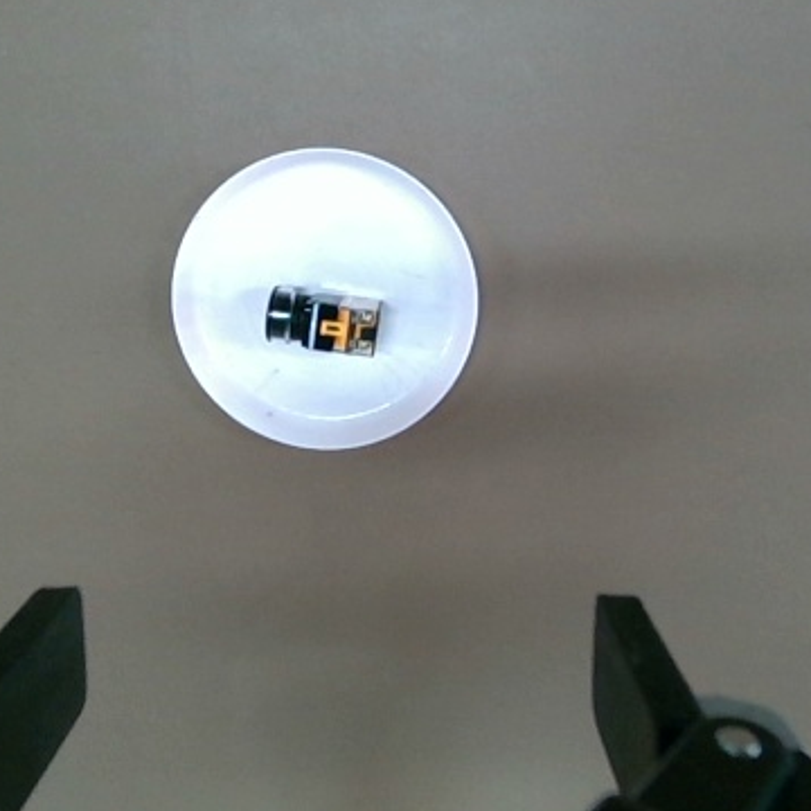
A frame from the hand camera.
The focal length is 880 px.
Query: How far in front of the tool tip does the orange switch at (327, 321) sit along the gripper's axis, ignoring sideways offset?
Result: approximately 35.0 centimetres
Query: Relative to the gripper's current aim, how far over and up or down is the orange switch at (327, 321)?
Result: left 3.1 centimetres / up 0.6 centimetres
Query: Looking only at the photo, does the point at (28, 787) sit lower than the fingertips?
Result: yes
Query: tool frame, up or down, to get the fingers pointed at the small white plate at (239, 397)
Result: down
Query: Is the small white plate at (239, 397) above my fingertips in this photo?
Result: yes
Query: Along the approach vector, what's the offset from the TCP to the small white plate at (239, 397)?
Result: approximately 38.4 centimetres
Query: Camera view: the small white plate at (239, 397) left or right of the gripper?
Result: left
